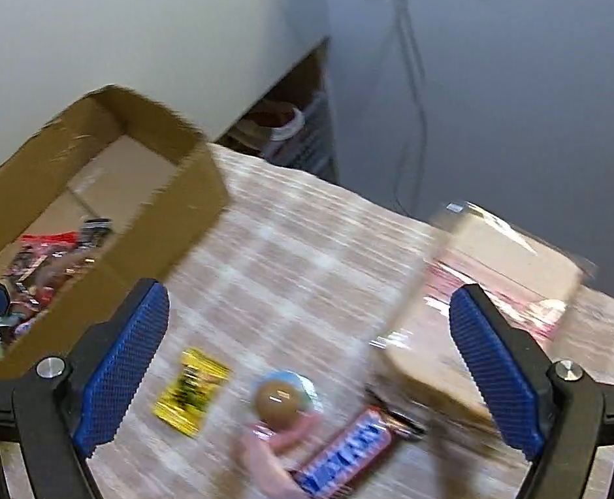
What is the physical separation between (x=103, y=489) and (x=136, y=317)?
0.18 meters

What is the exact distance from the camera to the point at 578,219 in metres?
0.62

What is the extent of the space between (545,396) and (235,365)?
0.18 meters

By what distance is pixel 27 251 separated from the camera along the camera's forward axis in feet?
0.82

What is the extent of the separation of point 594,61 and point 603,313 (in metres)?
0.41

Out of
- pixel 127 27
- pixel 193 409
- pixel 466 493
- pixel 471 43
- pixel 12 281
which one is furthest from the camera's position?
pixel 471 43

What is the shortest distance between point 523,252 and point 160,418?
8.87 inches

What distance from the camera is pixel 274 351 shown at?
0.748ft

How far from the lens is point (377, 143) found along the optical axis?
793 millimetres

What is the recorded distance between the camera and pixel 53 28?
27.1 centimetres

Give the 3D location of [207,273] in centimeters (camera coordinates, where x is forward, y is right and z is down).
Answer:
(26.3, -6.6, 1.7)

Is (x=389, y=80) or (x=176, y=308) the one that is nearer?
(x=176, y=308)

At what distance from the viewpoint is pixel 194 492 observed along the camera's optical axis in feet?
0.61

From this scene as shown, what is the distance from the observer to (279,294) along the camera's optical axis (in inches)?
9.71

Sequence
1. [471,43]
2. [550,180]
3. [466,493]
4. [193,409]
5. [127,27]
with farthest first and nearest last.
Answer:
1. [550,180]
2. [471,43]
3. [127,27]
4. [193,409]
5. [466,493]

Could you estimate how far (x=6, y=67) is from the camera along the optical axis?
0.822ft

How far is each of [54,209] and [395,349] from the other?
311mm

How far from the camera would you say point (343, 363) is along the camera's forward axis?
0.22m

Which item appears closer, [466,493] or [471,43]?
[466,493]

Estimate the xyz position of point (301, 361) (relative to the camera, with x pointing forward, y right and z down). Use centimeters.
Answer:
(22.2, -0.3, 6.4)

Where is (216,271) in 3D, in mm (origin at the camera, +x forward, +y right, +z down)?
(264, -60, 15)

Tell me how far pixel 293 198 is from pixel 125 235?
120mm
